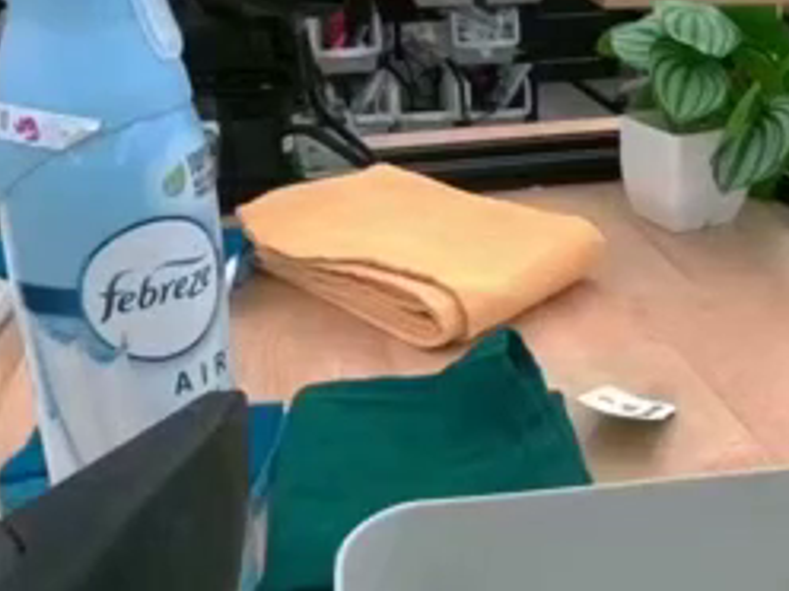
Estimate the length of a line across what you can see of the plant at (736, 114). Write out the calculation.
Real size ~ 12.4 cm
Opposite edges: (676, 0), (770, 177)
Size in pixels = sqrt((770 - 676)**2 + (177 - 0)**2) = 200 px
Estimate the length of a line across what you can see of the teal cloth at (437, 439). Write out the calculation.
Real size ~ 12.3 cm
Opposite edges: (267, 527), (545, 385)
Size in pixels = sqrt((545 - 267)**2 + (527 - 385)**2) = 312 px
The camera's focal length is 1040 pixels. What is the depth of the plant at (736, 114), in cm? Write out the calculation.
Depth = focal length * real size / size in pixels = 1040 * 12.4 / 200 = 64.5 cm
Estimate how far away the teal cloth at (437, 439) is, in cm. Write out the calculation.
Depth = focal length * real size / size in pixels = 1040 * 12.3 / 312 = 41.0 cm
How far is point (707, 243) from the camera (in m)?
0.659
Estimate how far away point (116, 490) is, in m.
0.081
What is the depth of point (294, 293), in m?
0.608
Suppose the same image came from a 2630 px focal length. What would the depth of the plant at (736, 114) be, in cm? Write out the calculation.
Depth = focal length * real size / size in pixels = 2630 * 12.4 / 200 = 163.1 cm
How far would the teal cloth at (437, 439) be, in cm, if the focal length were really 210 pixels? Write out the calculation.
Depth = focal length * real size / size in pixels = 210 * 12.3 / 312 = 8.3 cm
